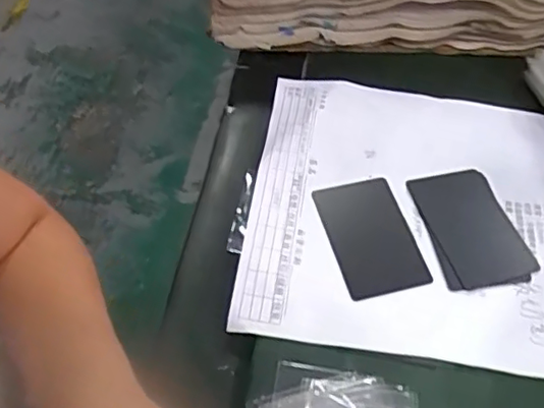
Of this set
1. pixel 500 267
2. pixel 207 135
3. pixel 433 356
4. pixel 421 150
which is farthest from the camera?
pixel 207 135

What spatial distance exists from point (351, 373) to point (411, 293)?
0.221ft

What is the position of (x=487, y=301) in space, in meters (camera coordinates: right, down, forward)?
(0.132, 0.060, 0.379)

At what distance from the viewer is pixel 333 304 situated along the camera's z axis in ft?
1.223

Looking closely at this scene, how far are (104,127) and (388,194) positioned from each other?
1.212 m

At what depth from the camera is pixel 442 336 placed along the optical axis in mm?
361

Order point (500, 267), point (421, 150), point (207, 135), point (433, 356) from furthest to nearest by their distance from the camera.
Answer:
point (207, 135)
point (421, 150)
point (500, 267)
point (433, 356)

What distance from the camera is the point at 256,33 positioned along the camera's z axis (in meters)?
0.491

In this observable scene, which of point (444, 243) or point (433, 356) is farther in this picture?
point (444, 243)

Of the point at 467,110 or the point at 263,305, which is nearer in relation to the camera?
the point at 263,305

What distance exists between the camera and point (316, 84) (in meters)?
0.473

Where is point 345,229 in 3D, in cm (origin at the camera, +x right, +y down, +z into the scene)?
(4.8, 1.7, 40.6)

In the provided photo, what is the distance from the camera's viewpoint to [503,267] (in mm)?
390

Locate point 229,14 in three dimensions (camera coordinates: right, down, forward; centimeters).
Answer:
(-3.3, -14.8, 48.1)

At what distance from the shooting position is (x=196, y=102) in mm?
1608

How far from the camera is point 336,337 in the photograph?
35.9 centimetres

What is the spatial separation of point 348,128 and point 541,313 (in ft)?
0.589

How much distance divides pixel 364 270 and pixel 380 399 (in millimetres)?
85

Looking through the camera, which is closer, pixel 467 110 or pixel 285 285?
pixel 285 285

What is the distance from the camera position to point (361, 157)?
440 millimetres

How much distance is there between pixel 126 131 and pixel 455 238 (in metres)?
1.229

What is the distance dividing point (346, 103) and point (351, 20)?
7.0cm

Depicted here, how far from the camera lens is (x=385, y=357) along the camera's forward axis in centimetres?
35.2
